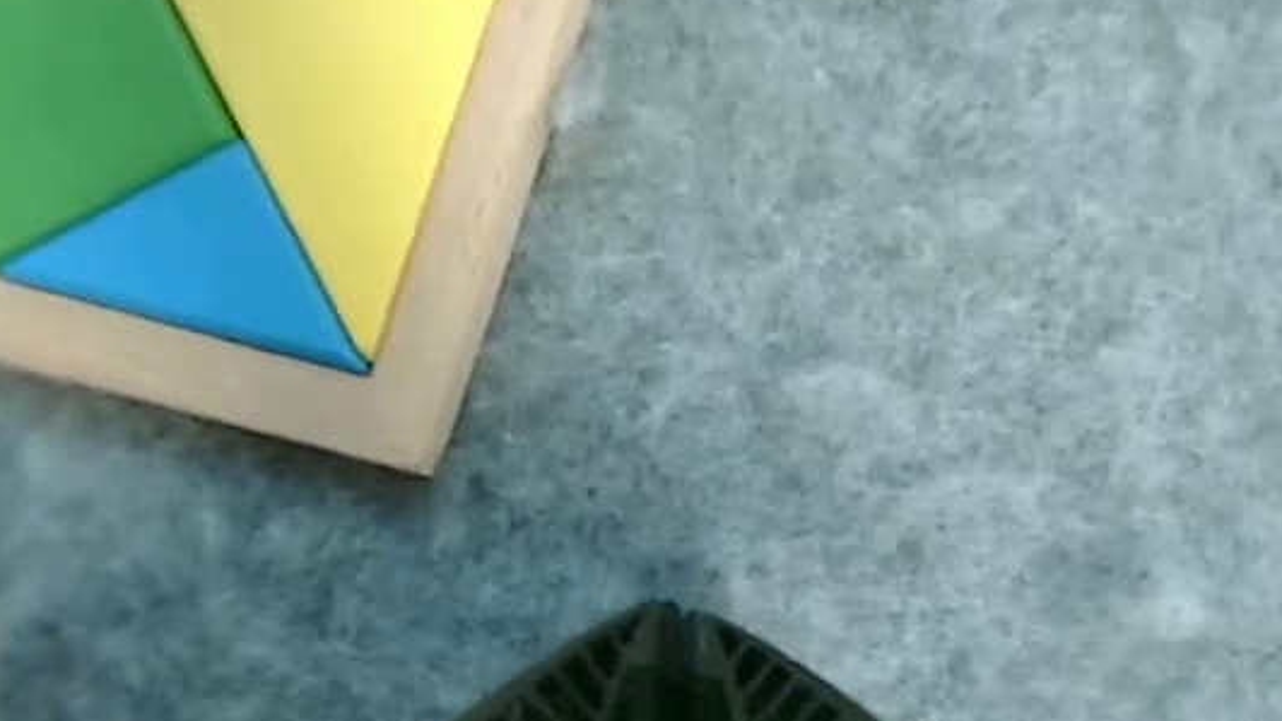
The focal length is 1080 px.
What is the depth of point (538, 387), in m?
0.136
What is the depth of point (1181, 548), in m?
0.135
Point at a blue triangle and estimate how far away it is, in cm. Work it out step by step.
Location: (201, 254)
Edges: (183, 325), (231, 146)
Apparent size = sqrt((231 - 183)^2 + (325 - 146)^2) = 185 px
True size ≈ 2.2 cm
Depth = focal length * true size / apparent size = 1080 * 2.2 / 185 = 12.8 cm
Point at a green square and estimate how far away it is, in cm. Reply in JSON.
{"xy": [83, 90], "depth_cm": 13.1}
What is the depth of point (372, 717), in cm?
12.9
